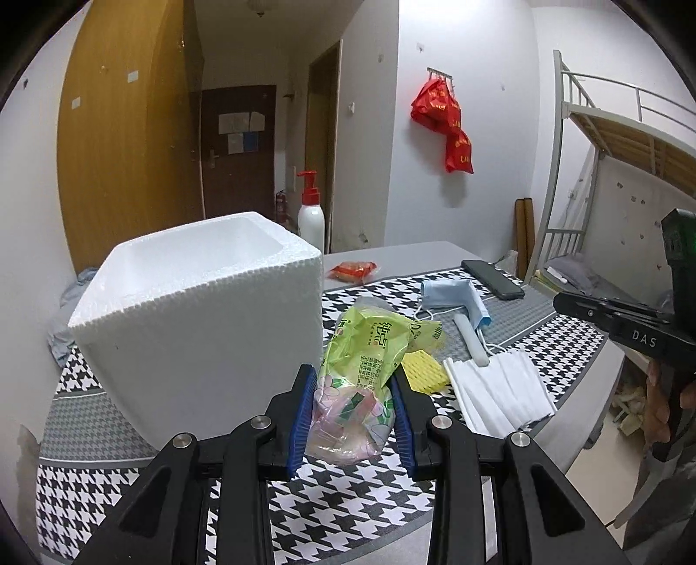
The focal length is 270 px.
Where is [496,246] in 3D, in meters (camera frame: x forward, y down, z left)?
(2.018, -0.483, -1.249)

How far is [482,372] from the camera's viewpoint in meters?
0.29

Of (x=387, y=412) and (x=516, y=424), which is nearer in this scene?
(x=387, y=412)

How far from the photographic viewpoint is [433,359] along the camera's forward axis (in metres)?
0.30

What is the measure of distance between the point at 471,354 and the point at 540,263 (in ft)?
4.85

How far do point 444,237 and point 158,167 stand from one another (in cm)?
186.7

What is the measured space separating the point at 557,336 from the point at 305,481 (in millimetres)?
447

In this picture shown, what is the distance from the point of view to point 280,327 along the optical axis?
6.83 inches

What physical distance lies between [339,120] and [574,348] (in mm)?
2056

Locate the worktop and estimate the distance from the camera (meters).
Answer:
(357,512), 0.162 meters

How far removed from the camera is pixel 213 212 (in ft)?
10.71

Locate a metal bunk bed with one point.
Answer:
[609, 143]

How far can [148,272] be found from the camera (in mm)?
226

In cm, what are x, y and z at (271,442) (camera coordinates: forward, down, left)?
(6.9, 4.2, 2.3)

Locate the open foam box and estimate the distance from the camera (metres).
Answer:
(195,304), 0.132 metres

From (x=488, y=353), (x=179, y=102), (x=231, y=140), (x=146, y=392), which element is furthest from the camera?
(x=231, y=140)

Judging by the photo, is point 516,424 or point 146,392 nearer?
point 146,392

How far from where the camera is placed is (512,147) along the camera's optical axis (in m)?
1.57

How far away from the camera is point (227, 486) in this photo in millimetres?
48

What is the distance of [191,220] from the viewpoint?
2210 mm
